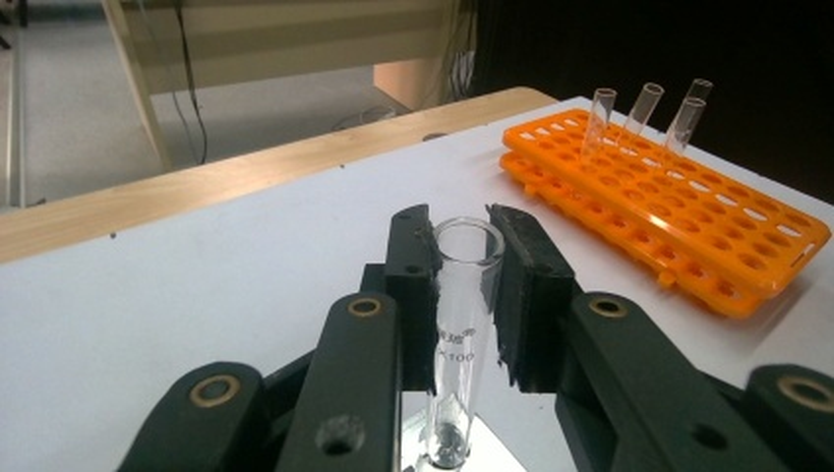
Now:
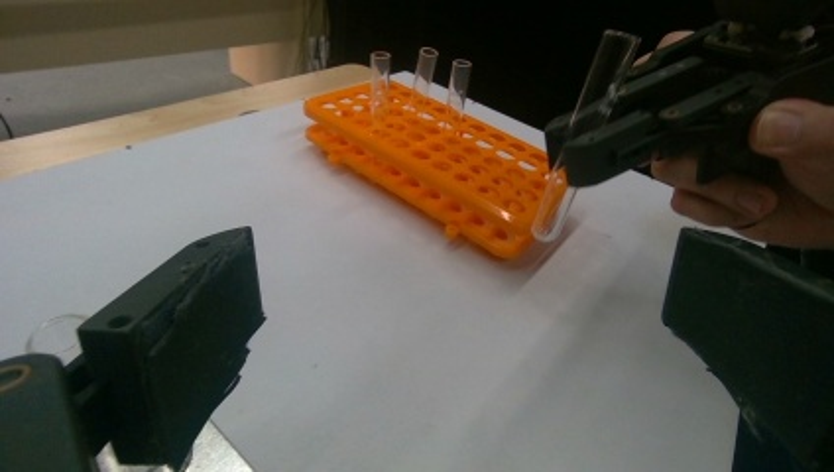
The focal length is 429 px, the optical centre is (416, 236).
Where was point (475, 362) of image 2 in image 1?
hidden
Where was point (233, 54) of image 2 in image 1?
[377, 68]
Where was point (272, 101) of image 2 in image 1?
[452, 124]
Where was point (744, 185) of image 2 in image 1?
out of view
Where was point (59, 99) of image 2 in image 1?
[236, 107]
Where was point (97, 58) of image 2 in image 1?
[273, 73]
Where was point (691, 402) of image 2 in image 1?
out of view
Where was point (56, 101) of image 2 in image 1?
[234, 109]
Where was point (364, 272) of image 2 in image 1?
hidden
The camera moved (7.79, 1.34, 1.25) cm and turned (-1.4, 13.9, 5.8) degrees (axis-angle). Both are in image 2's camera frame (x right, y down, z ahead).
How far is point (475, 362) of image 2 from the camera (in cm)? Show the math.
In image 1: hidden, so can't triangulate
Depth by eye ≈ 26.4 cm
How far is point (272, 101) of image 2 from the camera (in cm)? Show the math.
In image 1: (452, 124)
Lens distortion: small
Without the rotation = (452, 124) rotated by (1.4, -13.9, -5.8) degrees = (335, 113)
Disparity in x = 335 − 272 = 63 px
Pixels from centre = 335 − 416 = -81 px
Depth = (focal length × move right − pixels from centre × move ahead) / disparity = (429 × 7.79 − (-81) × 1.25) / 63 = (3341.91 − (-101.25)) / 63 = 3443.16 / 63 = 54.7 cm
